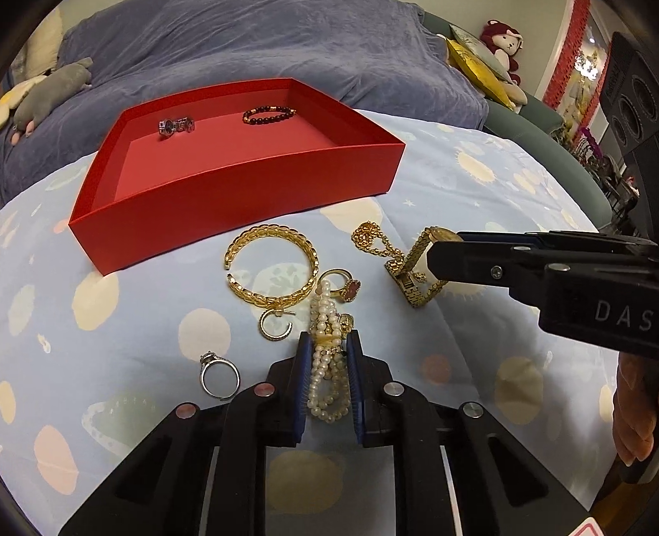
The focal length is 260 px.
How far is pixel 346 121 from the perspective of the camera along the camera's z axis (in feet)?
0.76

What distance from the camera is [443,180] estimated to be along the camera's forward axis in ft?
0.85

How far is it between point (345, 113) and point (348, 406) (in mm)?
251

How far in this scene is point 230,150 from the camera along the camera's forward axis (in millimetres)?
232

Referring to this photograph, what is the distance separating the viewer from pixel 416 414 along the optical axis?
63 mm

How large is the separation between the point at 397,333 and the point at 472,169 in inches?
11.19

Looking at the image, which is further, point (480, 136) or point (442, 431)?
point (480, 136)

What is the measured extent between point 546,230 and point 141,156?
514 mm

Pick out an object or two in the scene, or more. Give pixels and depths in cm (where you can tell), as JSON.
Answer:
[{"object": "gold cuff bracelet", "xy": [274, 267]}, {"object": "blue blanket", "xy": [247, 42]}, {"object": "gold watch", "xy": [418, 267]}, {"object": "red tray", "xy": [230, 192], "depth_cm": 14.2}, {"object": "pearl bracelet", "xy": [328, 355]}, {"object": "silver watch", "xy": [176, 126], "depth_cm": 24.9}]

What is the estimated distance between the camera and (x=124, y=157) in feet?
0.68

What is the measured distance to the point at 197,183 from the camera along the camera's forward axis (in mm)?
125

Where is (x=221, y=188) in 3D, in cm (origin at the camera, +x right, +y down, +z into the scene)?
(-6.2, -4.6, 13.7)

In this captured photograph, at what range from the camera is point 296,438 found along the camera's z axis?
0.07m

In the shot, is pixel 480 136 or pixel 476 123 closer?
pixel 480 136

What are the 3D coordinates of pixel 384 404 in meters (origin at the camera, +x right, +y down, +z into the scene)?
(0.018, 0.043, 0.073)

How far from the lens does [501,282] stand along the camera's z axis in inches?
3.42

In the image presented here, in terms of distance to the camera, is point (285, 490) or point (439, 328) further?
point (439, 328)

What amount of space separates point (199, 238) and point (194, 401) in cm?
10.2
